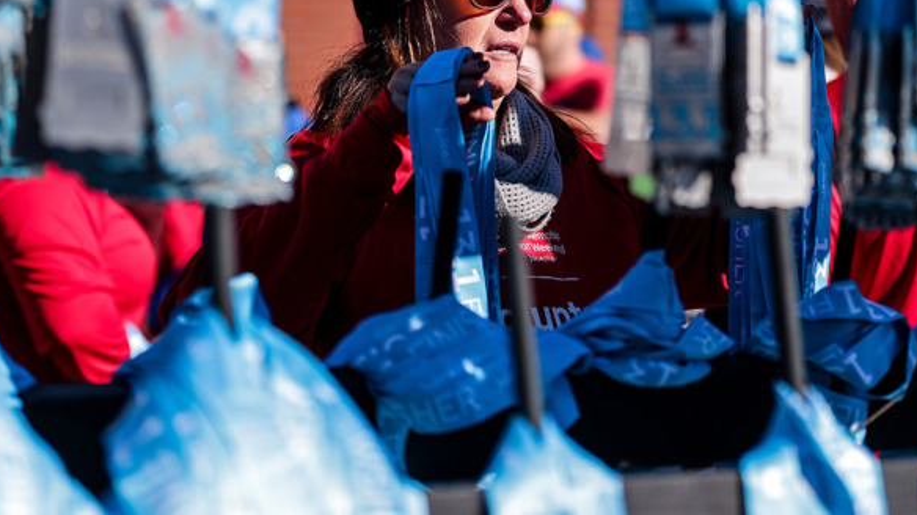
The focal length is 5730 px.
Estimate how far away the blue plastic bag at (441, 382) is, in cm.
661.2
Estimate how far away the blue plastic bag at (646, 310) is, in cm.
669.4
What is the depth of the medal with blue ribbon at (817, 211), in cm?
696.9
